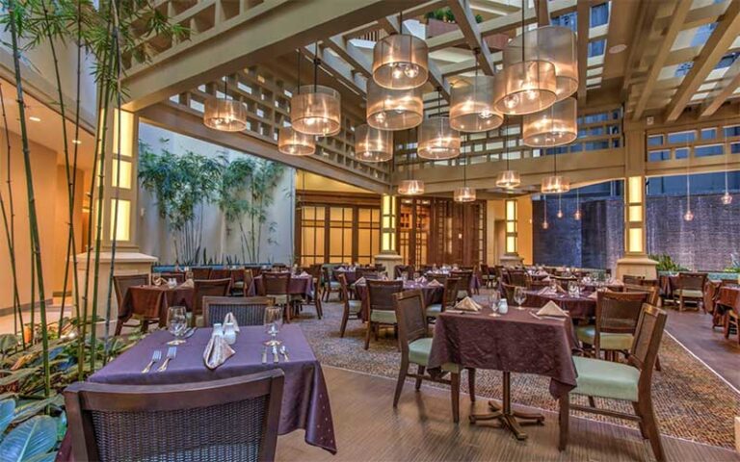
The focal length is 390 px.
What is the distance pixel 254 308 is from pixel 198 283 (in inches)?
81.2

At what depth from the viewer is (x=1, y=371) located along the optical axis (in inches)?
78.5

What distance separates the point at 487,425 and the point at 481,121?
3.86m

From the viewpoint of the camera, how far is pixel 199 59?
450 centimetres

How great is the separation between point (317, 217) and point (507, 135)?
5.84 meters

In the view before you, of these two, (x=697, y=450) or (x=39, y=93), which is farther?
(x=39, y=93)

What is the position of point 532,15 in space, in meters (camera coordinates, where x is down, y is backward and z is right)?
(-2.88, -5.27, 2.18)

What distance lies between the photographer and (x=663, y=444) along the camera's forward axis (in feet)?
8.23

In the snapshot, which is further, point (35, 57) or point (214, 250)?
point (214, 250)

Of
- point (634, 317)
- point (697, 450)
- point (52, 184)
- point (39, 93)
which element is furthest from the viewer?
point (52, 184)

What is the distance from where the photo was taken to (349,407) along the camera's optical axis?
9.92 ft

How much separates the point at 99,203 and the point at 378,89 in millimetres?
3315

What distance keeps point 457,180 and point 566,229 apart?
524 cm

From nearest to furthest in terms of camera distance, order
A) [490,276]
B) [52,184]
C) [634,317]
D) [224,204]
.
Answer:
[634,317]
[52,184]
[224,204]
[490,276]

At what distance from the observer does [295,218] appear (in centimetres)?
1158

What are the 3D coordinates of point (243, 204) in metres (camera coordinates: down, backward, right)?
(-0.68, -10.14, -3.27)

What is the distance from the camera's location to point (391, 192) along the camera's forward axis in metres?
11.4

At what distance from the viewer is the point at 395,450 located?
2.40m

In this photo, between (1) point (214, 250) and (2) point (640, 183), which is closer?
(2) point (640, 183)

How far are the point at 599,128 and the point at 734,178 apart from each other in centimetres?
574

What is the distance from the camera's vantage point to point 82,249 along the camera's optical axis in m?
9.75

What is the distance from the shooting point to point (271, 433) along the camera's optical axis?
110 cm

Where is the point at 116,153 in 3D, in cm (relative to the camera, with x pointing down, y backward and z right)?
(-108, -546, -352)
